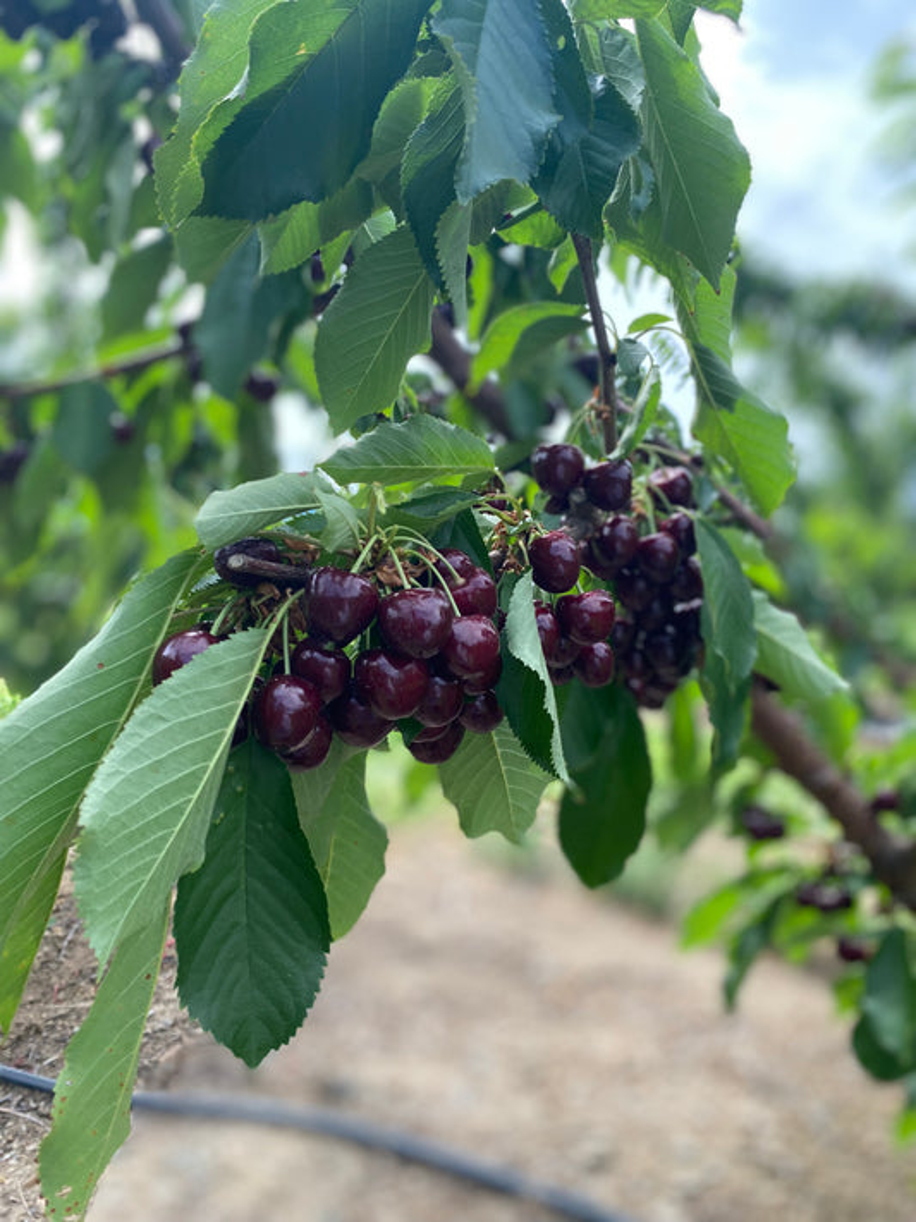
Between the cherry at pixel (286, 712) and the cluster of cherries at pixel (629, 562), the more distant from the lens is the cluster of cherries.
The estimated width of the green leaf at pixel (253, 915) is 5 cm.
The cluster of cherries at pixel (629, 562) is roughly 7 cm across.
